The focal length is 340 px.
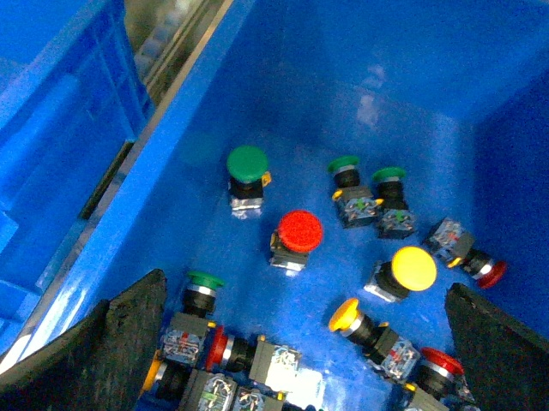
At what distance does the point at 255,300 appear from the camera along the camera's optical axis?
0.331 metres

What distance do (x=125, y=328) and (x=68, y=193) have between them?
0.902 ft

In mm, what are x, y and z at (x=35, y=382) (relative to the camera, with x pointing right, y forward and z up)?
(-43, 61, -31)

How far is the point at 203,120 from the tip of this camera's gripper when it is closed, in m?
0.176

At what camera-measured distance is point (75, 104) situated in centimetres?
26.8

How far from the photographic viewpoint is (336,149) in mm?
434

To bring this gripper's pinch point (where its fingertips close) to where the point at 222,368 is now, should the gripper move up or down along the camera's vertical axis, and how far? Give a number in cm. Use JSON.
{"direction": "down", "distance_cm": 10.9}

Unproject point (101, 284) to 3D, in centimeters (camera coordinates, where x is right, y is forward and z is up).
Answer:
(-8.3, 16.5, -3.6)

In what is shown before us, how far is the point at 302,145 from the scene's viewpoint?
43.0 cm

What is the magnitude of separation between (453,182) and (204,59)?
1.122ft

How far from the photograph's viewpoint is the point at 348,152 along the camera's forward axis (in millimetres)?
433

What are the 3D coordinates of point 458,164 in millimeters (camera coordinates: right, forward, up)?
(241, 444, 60)

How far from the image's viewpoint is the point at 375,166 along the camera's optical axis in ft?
1.406

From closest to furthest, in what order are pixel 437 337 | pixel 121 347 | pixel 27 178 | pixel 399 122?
pixel 121 347
pixel 27 178
pixel 437 337
pixel 399 122

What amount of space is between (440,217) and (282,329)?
0.232 m

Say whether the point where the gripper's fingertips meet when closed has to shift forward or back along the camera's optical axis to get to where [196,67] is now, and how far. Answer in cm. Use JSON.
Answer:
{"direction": "forward", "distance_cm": 13.8}

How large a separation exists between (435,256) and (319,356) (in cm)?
17.5

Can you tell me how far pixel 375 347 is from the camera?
0.295 meters

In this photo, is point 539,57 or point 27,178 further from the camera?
point 539,57

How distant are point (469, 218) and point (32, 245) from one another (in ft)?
1.481

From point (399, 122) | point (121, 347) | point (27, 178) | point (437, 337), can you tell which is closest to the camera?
point (121, 347)

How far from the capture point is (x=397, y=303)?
34.8 centimetres

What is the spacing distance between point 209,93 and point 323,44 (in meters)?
0.267

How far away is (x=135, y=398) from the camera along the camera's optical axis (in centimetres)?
8.1

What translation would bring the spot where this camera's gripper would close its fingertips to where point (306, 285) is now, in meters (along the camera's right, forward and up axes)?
(0.025, 0.244, -0.055)

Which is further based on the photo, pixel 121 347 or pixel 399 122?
pixel 399 122
